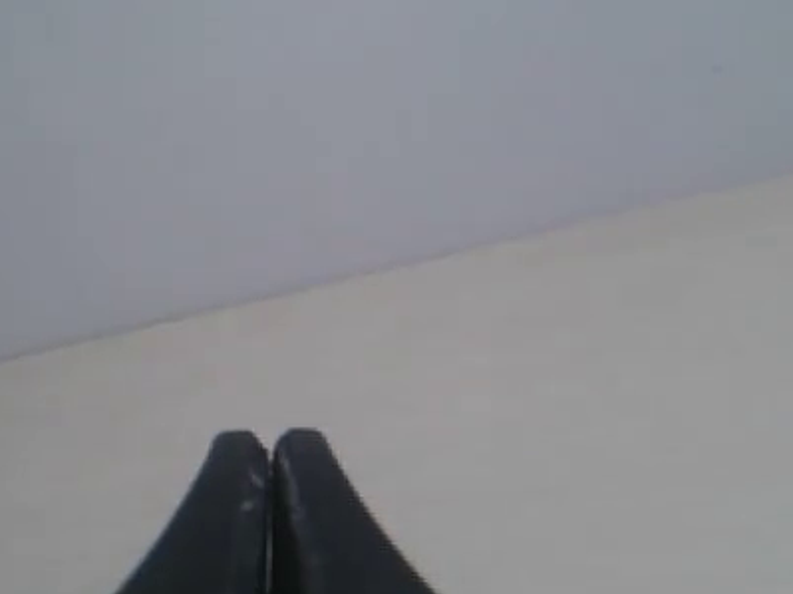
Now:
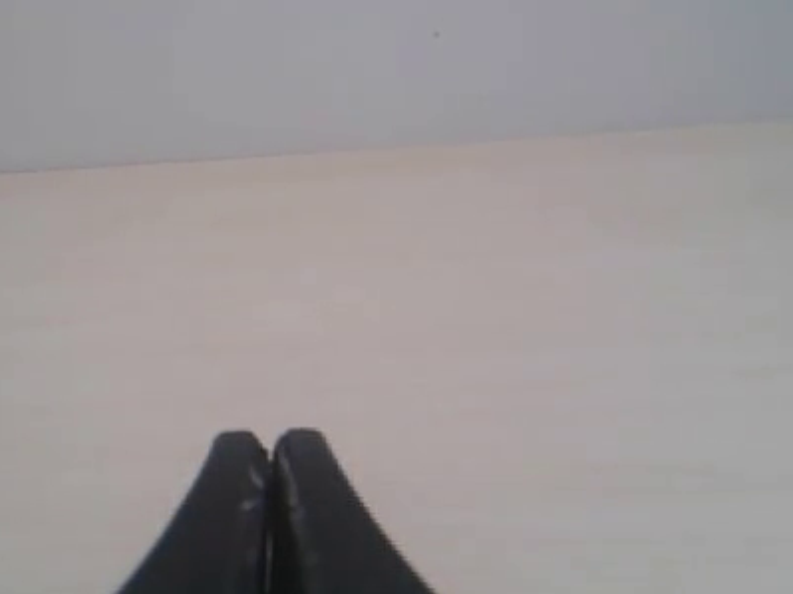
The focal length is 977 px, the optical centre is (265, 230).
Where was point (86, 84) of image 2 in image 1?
[366, 201]
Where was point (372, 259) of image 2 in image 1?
[718, 355]
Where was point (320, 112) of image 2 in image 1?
[618, 183]
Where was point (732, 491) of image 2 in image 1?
out of view
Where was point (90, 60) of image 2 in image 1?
[367, 178]
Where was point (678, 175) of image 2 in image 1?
out of view
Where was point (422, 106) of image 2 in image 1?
[736, 156]
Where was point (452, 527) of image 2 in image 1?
out of view
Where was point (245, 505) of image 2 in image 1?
on the gripper
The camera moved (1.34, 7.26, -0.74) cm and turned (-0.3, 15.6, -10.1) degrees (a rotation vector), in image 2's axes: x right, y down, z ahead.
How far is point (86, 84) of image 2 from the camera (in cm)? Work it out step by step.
Same point in image 1: (366, 201)
Lens distortion: small
Corrected for the turn = (366, 201) rotated by (0.3, -15.6, 10.1) degrees = (103, 190)
Parallax in y = 190 - 84 = 106 px
Pixels from centre = 190 - 230 = -40 px
Depth = (focal length * move down - pixels from centre * move ahead) / parallax = (977 * 7.26 - (-40) * (-0.74)) / 106 = (7093.02 - 29.6) / 106 = 7063.42 / 106 = 66.6 cm
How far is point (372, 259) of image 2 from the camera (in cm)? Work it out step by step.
Same point in image 1: (718, 355)
Lens distortion: small
Corrected for the turn = (718, 355) rotated by (0.3, -15.6, 10.1) degrees = (400, 389)
Parallax in y = 389 - 259 = 130 px
Pixels from centre = 389 - 230 = 159 px
Depth = (focal length * move down - pixels from centre * move ahead) / parallax = (977 * 7.26 - 159 * (-0.74)) / 130 = (7093.02 - (-117.66)) / 130 = 7210.68 / 130 = 55.5 cm
